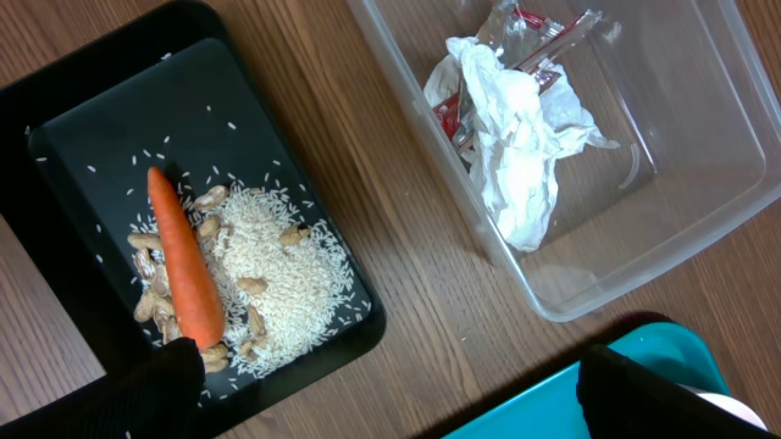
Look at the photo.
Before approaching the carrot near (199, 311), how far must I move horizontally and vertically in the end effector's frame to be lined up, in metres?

Left 0.137 m; down 0.110 m.

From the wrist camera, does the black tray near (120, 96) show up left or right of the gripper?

Left.

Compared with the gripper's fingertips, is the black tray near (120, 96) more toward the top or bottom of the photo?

Top.

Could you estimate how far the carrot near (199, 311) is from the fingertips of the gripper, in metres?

0.233 m.

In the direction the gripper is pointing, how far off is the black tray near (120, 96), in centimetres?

23.1 cm.

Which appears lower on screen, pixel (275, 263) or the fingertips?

The fingertips.

